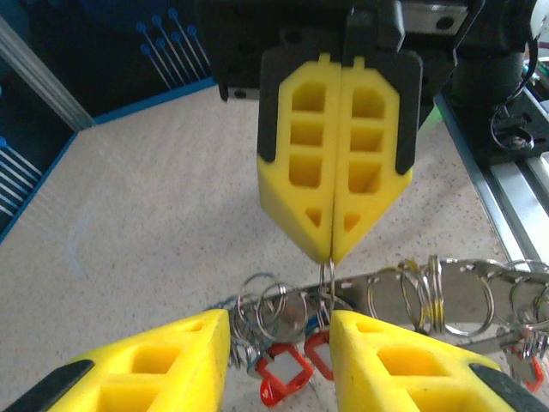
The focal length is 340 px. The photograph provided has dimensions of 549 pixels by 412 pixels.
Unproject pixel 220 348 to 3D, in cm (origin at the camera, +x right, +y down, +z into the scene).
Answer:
(-1.3, 3.6, 8.3)

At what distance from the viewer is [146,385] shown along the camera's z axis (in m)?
0.059

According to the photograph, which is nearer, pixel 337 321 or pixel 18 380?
pixel 337 321

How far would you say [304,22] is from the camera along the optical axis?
116 millimetres

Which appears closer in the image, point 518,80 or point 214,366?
point 214,366

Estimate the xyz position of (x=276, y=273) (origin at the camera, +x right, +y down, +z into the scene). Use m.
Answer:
(0.002, 0.066, 0.327)

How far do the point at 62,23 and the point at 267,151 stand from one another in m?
0.759

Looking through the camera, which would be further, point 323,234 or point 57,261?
point 57,261

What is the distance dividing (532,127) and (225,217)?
331 mm

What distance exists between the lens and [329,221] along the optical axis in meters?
0.105

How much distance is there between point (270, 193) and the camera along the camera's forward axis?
10.9 centimetres

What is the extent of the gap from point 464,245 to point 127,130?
62.9 cm

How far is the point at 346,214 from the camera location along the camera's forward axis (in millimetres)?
105

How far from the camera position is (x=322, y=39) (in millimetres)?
113

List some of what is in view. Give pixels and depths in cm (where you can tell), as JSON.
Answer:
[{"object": "keyring", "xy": [328, 279]}, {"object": "keys", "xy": [283, 378]}, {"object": "flat silvery plate", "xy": [467, 300], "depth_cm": 11.5}]

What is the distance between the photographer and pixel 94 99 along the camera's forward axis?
77.1 cm

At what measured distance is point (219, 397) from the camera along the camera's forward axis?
0.082 m

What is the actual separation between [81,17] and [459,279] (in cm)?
78.2
